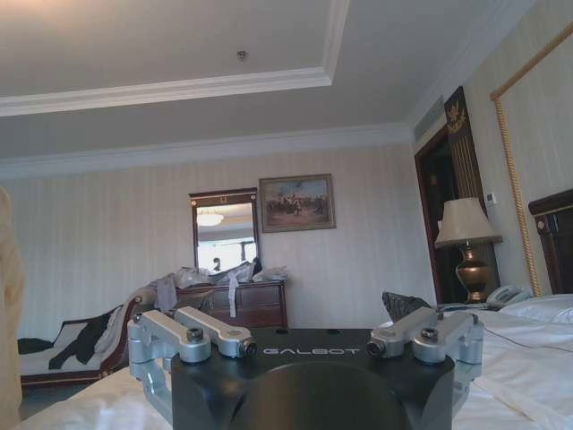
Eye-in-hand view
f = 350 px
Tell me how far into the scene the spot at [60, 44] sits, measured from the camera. 2.42 meters
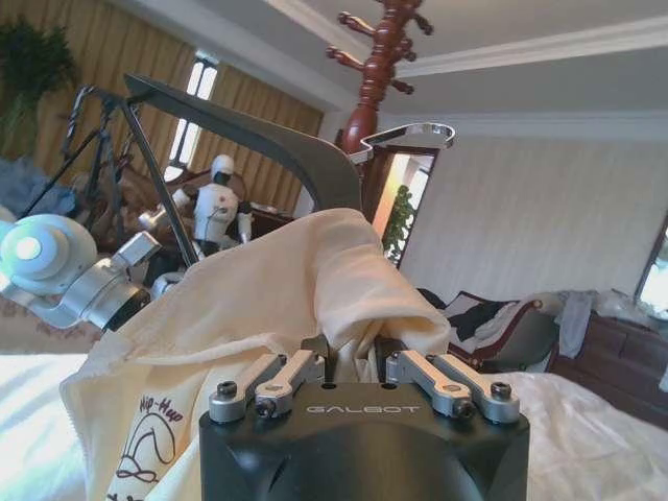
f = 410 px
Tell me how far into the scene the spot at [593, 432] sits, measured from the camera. 1.10 meters
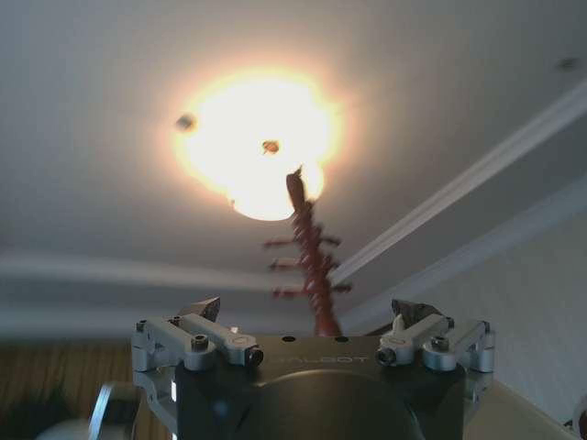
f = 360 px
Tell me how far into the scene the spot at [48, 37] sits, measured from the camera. 1.50 meters
